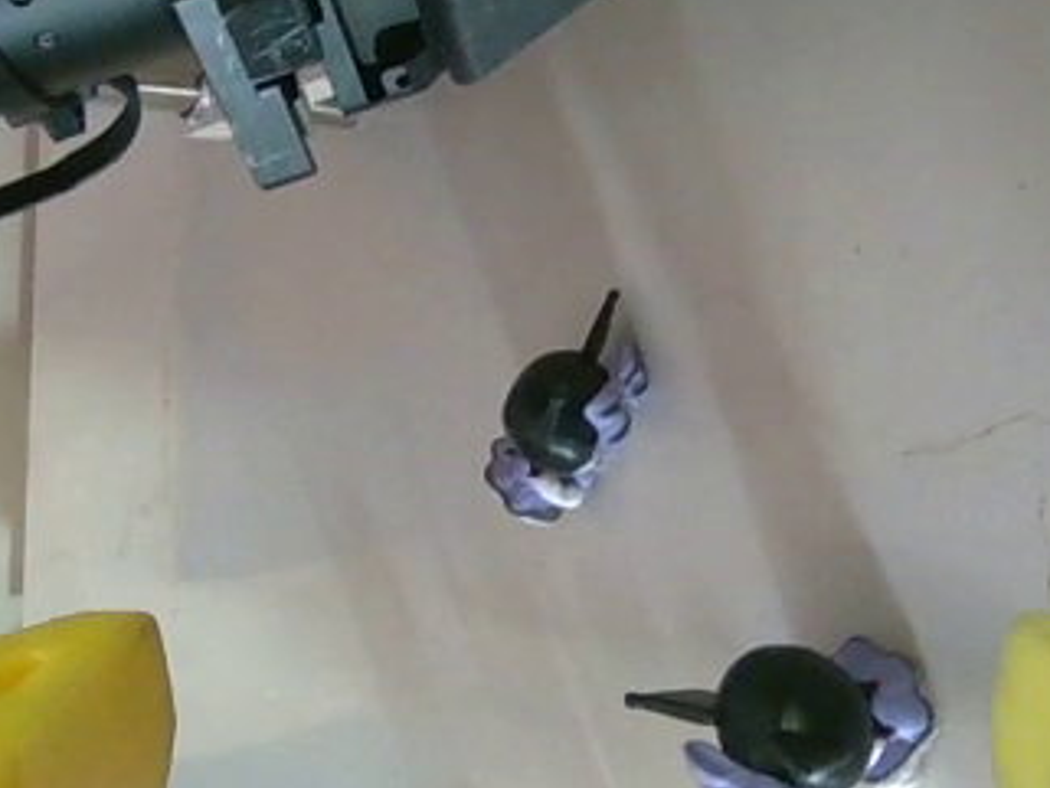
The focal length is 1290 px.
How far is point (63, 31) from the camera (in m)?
0.205
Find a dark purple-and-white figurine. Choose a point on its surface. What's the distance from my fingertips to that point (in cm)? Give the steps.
Where the fingertips would meet: pixel (585, 675), depth ≈ 9.4 cm
Dark purple-and-white figurine: pixel (567, 403), depth ≈ 35.4 cm
Ahead = object depth - fingertip depth = 35.4 - 9.4 = 26.0 cm
Right of the fingertips ≈ -0.1 cm
Down from the fingertips ≈ 1.8 cm
Straight-line distance = √(ahead² + right² + down²) = √(26.0² + (-0.1)² + 1.8²) = 26.1 cm
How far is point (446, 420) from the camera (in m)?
0.448
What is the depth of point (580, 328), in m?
0.397
